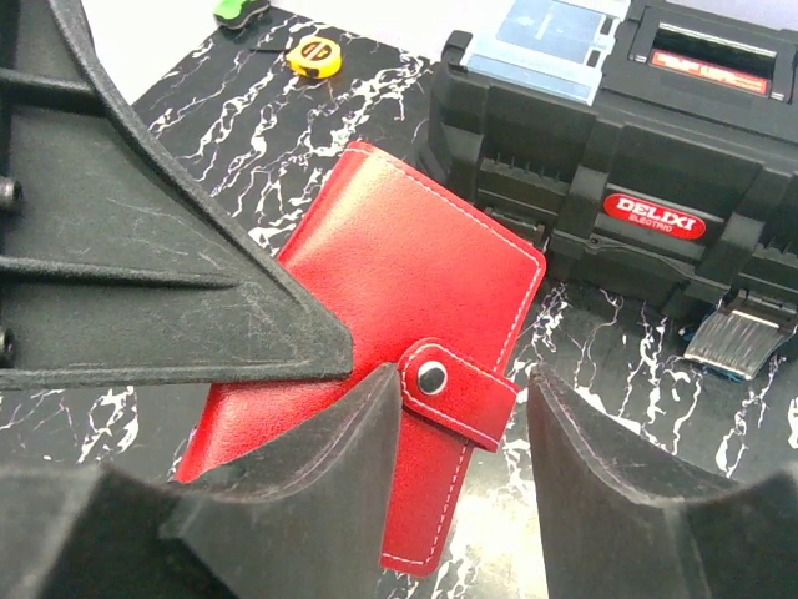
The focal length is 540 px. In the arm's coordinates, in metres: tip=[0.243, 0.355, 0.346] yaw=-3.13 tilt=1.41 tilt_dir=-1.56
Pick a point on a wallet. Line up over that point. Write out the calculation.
Wallet: at (424, 275)
Spot straight below the gripper: (460, 378)
Error right in the image: about -0.011 m
Error up in the image: about 0.026 m
Image right, in the arm's axes = (cos(yaw), sin(yaw)) = (cos(-3.13), sin(-3.13)) = (-1.000, -0.012)
Image up, in the arm's axes = (-sin(yaw), cos(yaw)) = (0.012, -1.000)
Move = error right * image right + error up * image up = -0.011 * (-1.000, -0.012) + 0.026 * (0.012, -1.000) = (0.011, -0.026) m
New position = tip + move = (0.243, 0.355) + (0.011, -0.026) = (0.254, 0.329) m
Distance to move = sqrt(0.011^2 + (-0.026)^2) = 0.028 m
Lined up already (within 0.02 m)? 0.028 >= 0.02, so no
